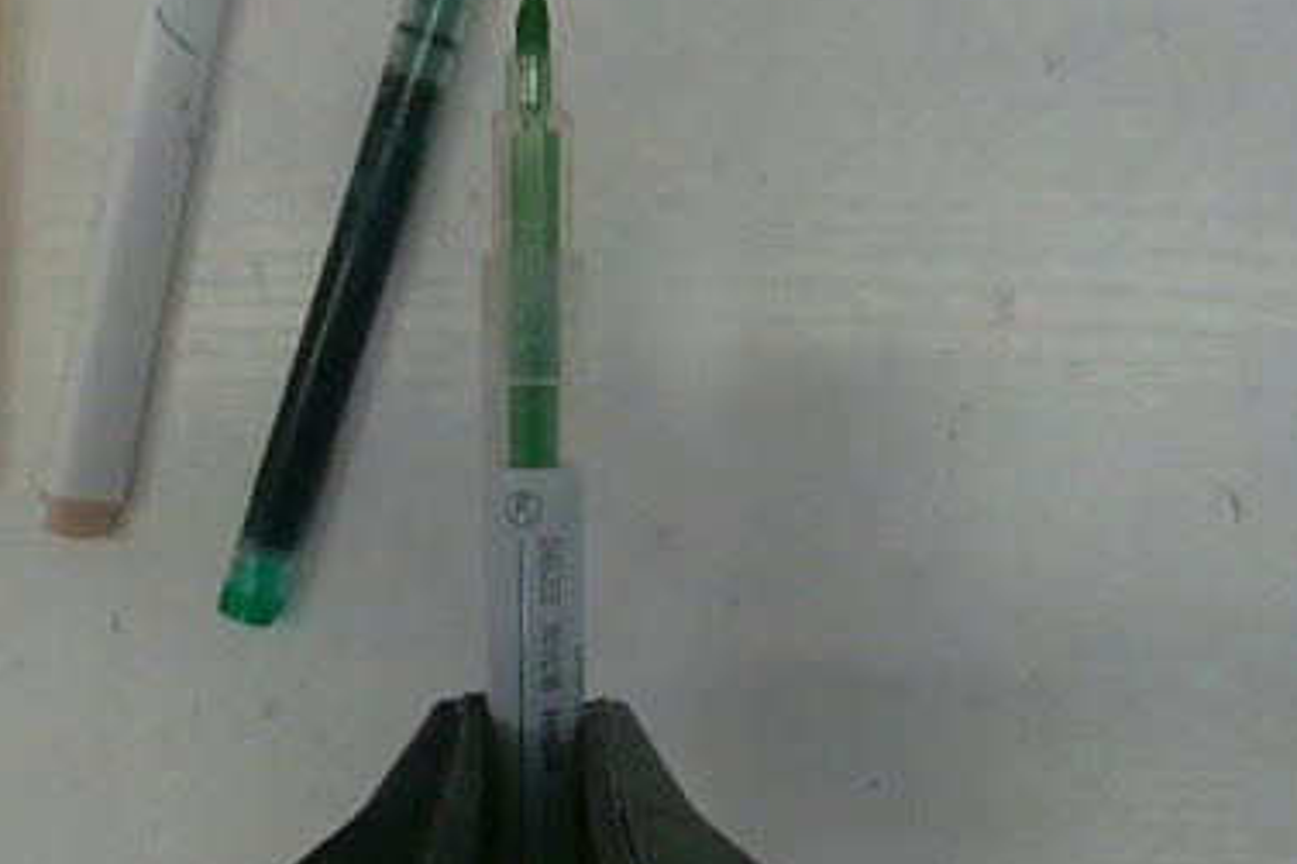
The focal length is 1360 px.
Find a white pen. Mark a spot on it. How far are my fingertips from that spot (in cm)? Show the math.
Where the fingertips would meet: at (533, 680), depth ≈ 14.9 cm
White pen: at (170, 80), depth ≈ 20.2 cm
Ahead = object depth − fingertip depth = 20.2 − 14.9 = 5.3 cm
Right of the fingertips ≈ -5.5 cm
Down from the fingertips ≈ -8.3 cm
Straight-line distance = √(ahead² + right² + down²) = √(5.3² + (-5.5)² + (-8.3)²) = 11.3 cm
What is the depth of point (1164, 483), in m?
0.19
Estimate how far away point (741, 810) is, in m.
0.20
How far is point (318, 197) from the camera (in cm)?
20.7
